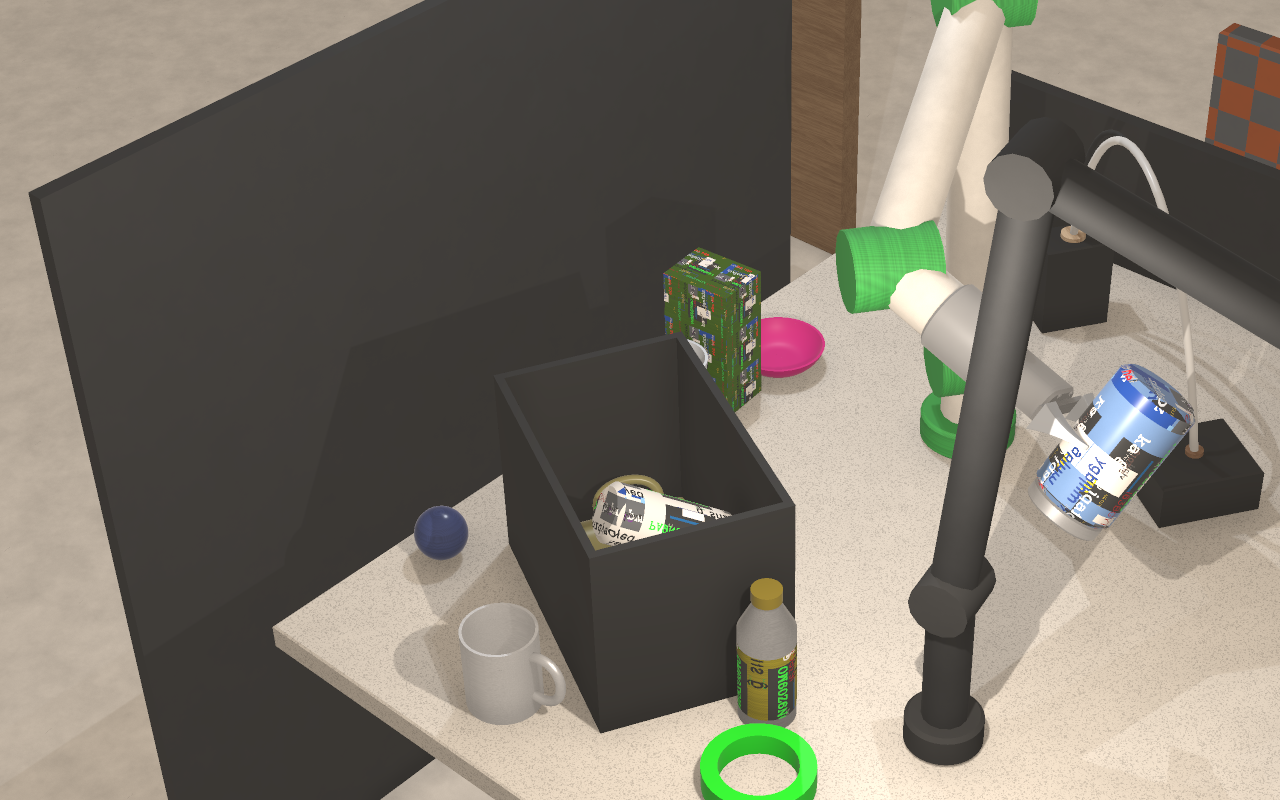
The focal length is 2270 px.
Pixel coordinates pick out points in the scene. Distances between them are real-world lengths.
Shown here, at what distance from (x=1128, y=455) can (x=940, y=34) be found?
467 mm

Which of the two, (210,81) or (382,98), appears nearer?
(382,98)

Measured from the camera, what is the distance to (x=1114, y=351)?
8.623ft

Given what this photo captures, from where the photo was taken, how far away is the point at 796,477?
8.082ft

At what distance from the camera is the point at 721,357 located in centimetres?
250.5

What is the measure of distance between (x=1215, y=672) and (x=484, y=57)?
105.4 centimetres

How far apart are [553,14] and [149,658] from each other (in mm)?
871

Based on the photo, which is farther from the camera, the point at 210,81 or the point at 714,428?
the point at 210,81

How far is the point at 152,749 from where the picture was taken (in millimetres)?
3088

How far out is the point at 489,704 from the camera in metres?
2.163

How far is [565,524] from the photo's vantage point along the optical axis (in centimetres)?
209.5

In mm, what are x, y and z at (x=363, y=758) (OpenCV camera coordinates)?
(-358, 464, 2935)

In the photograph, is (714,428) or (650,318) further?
(650,318)

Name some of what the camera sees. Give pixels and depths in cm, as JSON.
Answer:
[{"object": "bowl", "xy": [788, 346], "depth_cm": 265.1}, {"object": "jar", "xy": [1114, 452], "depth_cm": 200.7}]

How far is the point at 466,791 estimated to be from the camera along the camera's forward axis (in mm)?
3005

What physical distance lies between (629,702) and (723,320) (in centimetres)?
50.2

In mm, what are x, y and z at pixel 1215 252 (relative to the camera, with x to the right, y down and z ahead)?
(430, -110, 1697)

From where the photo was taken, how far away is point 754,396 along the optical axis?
8.476 ft
